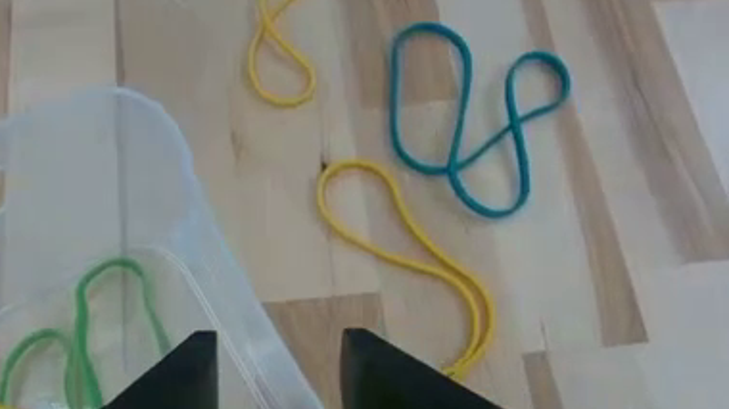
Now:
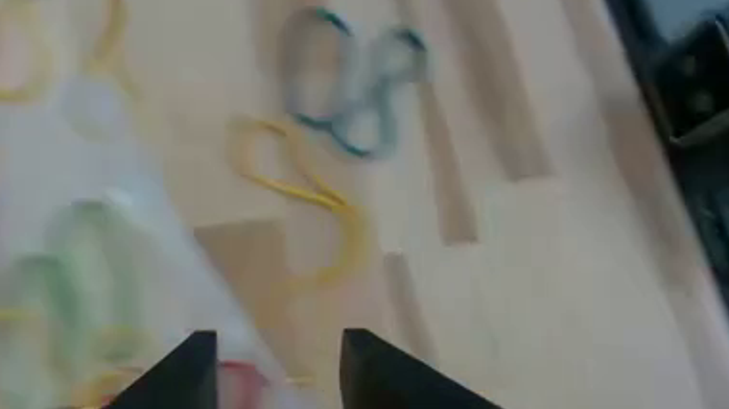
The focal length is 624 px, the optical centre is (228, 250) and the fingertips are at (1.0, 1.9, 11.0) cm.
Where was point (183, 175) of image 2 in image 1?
[252, 230]
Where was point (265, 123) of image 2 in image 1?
[363, 166]
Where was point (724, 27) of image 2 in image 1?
out of view
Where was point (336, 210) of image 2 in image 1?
[456, 287]
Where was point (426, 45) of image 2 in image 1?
[570, 74]
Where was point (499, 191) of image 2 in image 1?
[673, 272]
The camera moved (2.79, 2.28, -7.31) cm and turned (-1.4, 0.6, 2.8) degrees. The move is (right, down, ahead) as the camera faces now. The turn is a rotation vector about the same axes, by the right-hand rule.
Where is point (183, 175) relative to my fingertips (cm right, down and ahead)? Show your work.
Same point in image 1: (252, 230)
Lens distortion: small
Without the rotation = (252, 230) rotated by (1.4, -0.6, -2.8) degrees = (244, 214)
Shift in x = 244 - 183 = 61 px
Pixels from centre = 244 - 228 = 16 px
Depth = (focal length · move right - pixels from centre · move ahead) / shift = (624 · 2.79 - 16 · (-7.31)) / 61 = (1740.96 - (-116.96)) / 61 = 1857.92 / 61 = 30.5 cm
Right of the camera = (x - centre x) · depth / focal length = (183 - 228) · 30.5 / 624 = -2.2 cm
Down from the camera = (y - centre y) · depth / focal length = (175 - 250) · 30.5 / 624 = -3.7 cm
Offset = (right, down, depth) - fingertips = (-2.2, -3.7, 30.5) - (1.0, 1.9, 11.0) = (-3.2, -5.6, 19.5) cm
If I closed now, would that point be between the fingertips? no
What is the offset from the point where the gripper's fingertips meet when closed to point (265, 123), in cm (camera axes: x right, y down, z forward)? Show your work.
Same point in image 1: (363, 166)
Lens distortion: small
Without the rotation = (363, 166) rotated by (1.4, -0.6, -2.8) degrees = (352, 144)
Shift in x = 352 - 265 = 87 px
Pixels from centre = 352 - 228 = 124 px
Depth = (focal length · move right - pixels from centre · move ahead) / shift = (624 · 2.79 - 124 · (-7.31)) / 87 = (1740.96 - (-906.44)) / 87 = 2647.4 / 87 = 30.4 cm
Right of the camera = (x - centre x) · depth / focal length = (265 - 228) · 30.4 / 624 = 1.8 cm
Down from the camera = (y - centre y) · depth / focal length = (123 - 250) · 30.4 / 624 = -6.2 cm
Offset = (right, down, depth) - fingertips = (1.8, -6.2, 30.4) - (1.0, 1.9, 11.0) = (0.8, -8.1, 19.4) cm
If I closed now, would that point be between the fingertips? no
